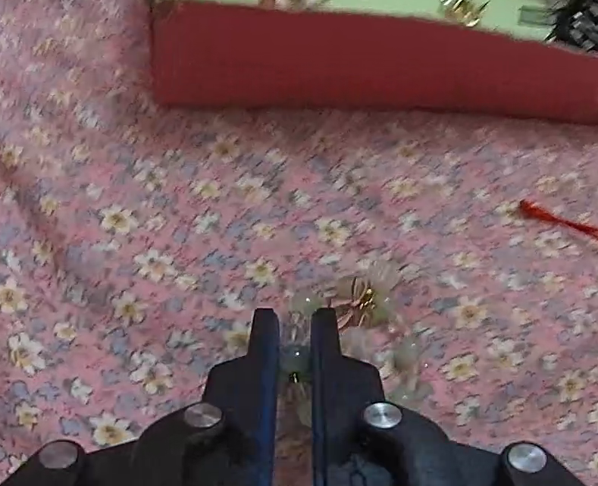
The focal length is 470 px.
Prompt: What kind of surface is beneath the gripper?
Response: It is a pink cloth with a floral print.

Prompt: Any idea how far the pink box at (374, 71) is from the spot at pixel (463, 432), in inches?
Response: 4.9

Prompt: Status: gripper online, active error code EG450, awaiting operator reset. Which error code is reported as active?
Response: EG450

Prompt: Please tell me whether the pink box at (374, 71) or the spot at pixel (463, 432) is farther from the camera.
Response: pink box at (374, 71)

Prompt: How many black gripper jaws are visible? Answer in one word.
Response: Two

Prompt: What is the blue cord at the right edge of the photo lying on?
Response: The cord is red, on floral cloth.

